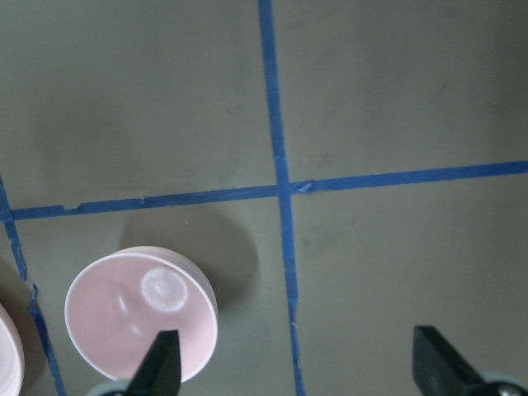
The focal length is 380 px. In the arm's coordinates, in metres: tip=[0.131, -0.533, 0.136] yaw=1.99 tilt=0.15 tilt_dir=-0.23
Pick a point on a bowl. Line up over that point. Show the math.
Bowl: at (142, 290)
Going straight down, the gripper lands at: (299, 226)
Error right in the image ≈ -0.140 m
Error up in the image ≈ -0.061 m
Image right, in the arm's axes = (cos(yaw), sin(yaw)) = (cos(1.99), sin(1.99)) = (-0.407, 0.913)
Image up, in the arm's axes = (-sin(yaw), cos(yaw)) = (-0.913, -0.407)
Move = error right × image right + error up × image up = -0.140 × (-0.407, 0.913) + (-0.061) × (-0.913, -0.407) = (0.113, -0.103) m
Goal = tip + move = (0.131, -0.533) + (0.113, -0.103) = (0.244, -0.636) m
Length of the move = √(0.113² + (-0.103)²) = 0.153 m
Lined up already (within 0.02 m)? 0.153 ≥ 0.02, so no
